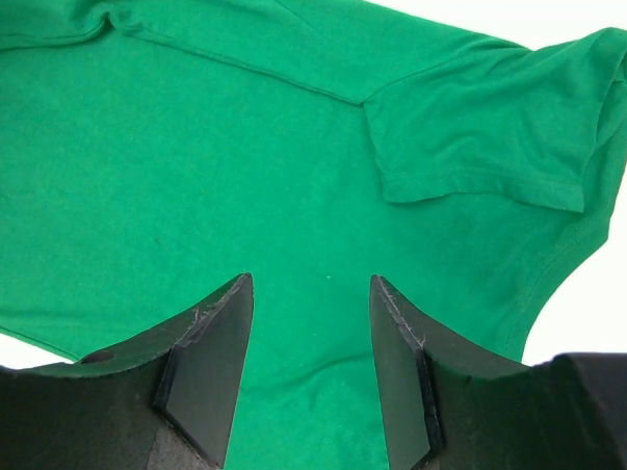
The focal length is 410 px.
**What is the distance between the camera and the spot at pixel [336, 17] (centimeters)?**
The depth is 29.7 centimeters.

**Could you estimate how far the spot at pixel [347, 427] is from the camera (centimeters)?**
About 35.3 centimeters.

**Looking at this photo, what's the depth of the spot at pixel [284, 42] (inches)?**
The spot at pixel [284, 42] sits about 11.8 inches away.

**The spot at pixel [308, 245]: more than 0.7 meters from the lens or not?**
no

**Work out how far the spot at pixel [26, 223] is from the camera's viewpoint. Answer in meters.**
It's roughly 0.335 meters from the lens.

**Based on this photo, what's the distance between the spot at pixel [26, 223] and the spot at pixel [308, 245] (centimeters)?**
They're about 22.9 centimeters apart.

